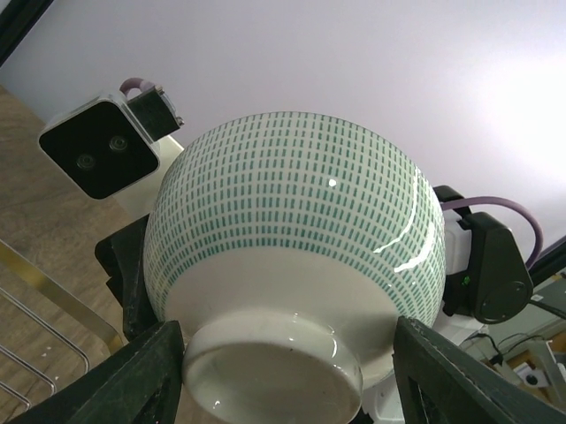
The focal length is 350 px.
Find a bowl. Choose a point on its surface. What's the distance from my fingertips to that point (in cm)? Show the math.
Where the fingertips would meet: pixel (288, 341), depth ~ 9.5 cm
Bowl: pixel (295, 233), depth ~ 8.4 cm
Ahead = object depth - fingertip depth = 8.4 - 9.5 = -1.1 cm
Right of the fingertips ~ 0.2 cm
Down from the fingertips ~ -3.0 cm
Total distance = sqrt(ahead**2 + right**2 + down**2) = sqrt((-1.1)**2 + 0.2**2 + (-3.0)**2) = 3.2 cm
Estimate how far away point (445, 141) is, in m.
0.66
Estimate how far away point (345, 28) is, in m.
0.59
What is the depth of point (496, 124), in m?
0.65
